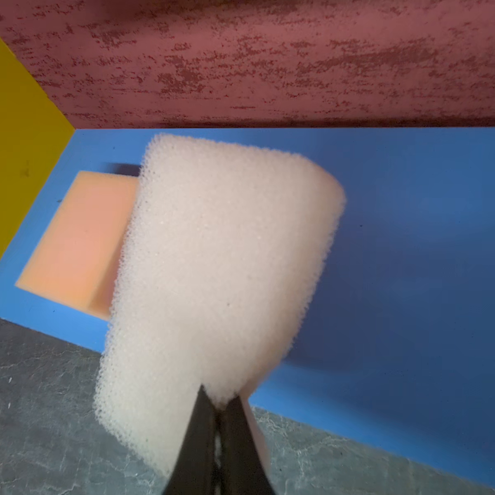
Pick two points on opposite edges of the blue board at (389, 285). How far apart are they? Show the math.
Real size: about 19.4 cm
Edge pixels: (389, 129), (390, 451)
Apparent size = sqrt((390 - 389)^2 + (451 - 129)^2) = 322 px
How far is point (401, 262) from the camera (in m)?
0.17
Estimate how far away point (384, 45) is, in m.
0.27
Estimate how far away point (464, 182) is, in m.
0.18
